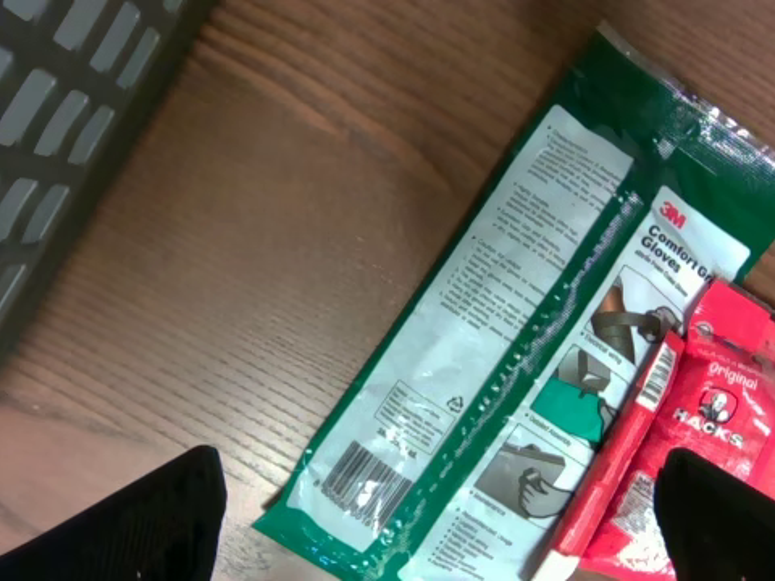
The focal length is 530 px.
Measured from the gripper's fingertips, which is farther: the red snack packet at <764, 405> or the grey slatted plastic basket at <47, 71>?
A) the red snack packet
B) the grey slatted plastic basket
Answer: A)
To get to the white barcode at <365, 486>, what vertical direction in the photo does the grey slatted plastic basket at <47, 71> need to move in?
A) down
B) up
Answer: A)
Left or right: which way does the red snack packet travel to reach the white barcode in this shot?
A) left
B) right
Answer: A)
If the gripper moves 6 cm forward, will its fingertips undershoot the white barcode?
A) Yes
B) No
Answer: A)
